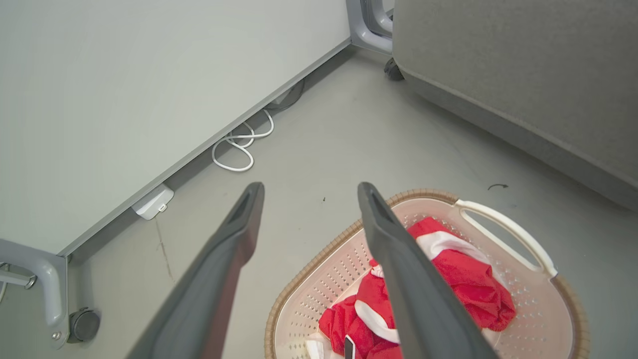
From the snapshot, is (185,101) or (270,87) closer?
(185,101)

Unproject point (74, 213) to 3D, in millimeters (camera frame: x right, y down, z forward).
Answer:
(-526, 87, 501)

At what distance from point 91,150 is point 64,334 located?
1.181 ft

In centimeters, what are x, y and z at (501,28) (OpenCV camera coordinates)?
(24.1, -19.0, 30.8)

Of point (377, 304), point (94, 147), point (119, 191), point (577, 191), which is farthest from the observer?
point (119, 191)

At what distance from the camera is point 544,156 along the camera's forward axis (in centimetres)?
37.9

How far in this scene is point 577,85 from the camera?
0.899 feet

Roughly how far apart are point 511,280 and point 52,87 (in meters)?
0.723

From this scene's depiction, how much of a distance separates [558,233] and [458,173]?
18.0cm

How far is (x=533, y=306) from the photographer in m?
0.262

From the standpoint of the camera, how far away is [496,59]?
0.337 meters

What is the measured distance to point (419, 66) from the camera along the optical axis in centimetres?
46.1

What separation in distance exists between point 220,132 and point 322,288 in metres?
0.458

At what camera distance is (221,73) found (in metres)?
0.532

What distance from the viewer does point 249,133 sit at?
690 mm

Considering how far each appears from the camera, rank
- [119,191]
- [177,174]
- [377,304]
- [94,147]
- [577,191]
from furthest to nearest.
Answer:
[177,174], [119,191], [94,147], [577,191], [377,304]

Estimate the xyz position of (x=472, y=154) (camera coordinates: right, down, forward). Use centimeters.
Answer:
(31.6, -3.6, 49.2)

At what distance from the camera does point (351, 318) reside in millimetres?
327

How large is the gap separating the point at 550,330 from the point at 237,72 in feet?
2.170

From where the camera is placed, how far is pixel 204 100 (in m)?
0.543

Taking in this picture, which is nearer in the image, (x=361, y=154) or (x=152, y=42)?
(x=152, y=42)

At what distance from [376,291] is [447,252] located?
0.378 ft

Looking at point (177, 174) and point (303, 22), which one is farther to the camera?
point (177, 174)
